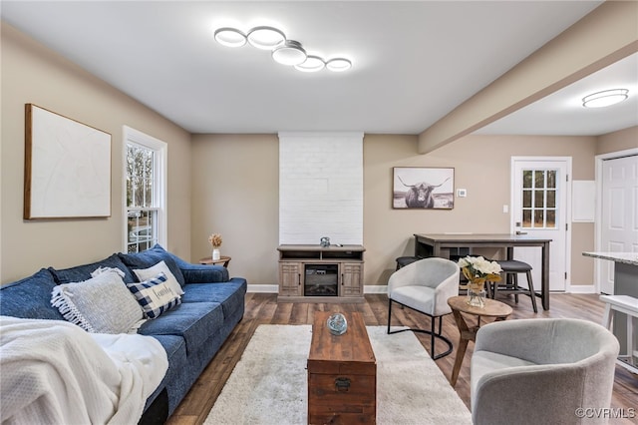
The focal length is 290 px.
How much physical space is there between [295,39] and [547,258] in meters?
4.15

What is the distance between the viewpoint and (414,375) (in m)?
2.31

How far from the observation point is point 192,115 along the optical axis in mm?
3742

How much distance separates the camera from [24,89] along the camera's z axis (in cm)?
198

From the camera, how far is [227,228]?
185 inches

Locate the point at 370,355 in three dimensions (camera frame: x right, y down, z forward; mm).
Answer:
(309, 862, 1770)

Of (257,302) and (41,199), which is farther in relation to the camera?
(257,302)

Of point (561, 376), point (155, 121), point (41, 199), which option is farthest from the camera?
point (155, 121)

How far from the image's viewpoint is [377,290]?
466 cm

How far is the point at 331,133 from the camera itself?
4562mm

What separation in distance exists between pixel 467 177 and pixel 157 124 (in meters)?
4.54

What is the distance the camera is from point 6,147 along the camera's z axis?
73.4 inches

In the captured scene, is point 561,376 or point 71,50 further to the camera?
point 71,50

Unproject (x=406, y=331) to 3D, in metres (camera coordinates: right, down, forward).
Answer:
(0.93, 1.27, 3.14)

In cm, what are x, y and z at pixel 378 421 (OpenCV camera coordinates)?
(37, 130, 183)

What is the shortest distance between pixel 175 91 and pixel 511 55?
2969mm

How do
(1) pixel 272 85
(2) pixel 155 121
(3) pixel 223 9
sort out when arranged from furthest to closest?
(2) pixel 155 121
(1) pixel 272 85
(3) pixel 223 9

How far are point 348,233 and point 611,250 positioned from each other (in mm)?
4032

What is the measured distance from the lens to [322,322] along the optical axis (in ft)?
7.61

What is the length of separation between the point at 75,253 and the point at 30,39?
1581 mm

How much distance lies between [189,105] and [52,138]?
1.48 m

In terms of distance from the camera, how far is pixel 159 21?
5.97 feet

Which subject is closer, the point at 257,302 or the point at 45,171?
the point at 45,171
